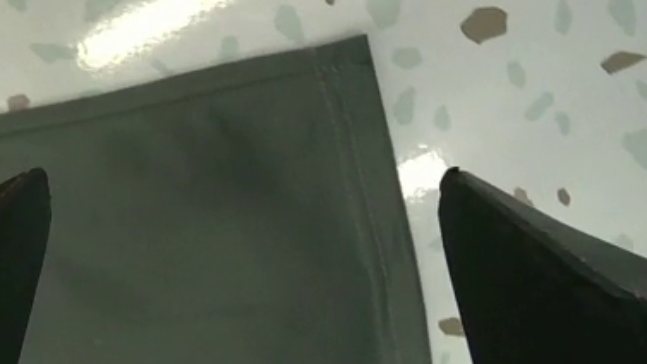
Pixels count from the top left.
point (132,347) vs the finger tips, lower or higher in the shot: lower
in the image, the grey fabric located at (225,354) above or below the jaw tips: below
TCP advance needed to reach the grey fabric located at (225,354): 2 cm
